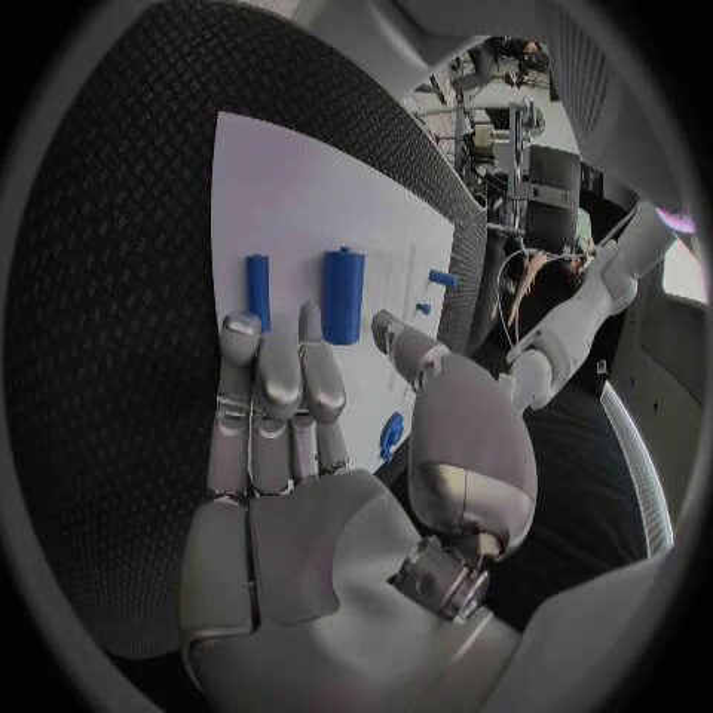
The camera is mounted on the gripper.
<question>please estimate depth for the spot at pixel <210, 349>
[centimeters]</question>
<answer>11.4 cm</answer>
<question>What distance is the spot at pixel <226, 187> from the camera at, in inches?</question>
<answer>3.5 in</answer>
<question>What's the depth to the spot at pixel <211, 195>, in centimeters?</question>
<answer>8.5 cm</answer>
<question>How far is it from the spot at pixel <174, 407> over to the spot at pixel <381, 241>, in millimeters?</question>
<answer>217 mm</answer>
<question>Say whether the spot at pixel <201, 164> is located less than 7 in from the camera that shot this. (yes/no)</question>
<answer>yes</answer>
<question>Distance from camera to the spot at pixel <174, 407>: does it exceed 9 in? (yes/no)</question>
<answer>no</answer>
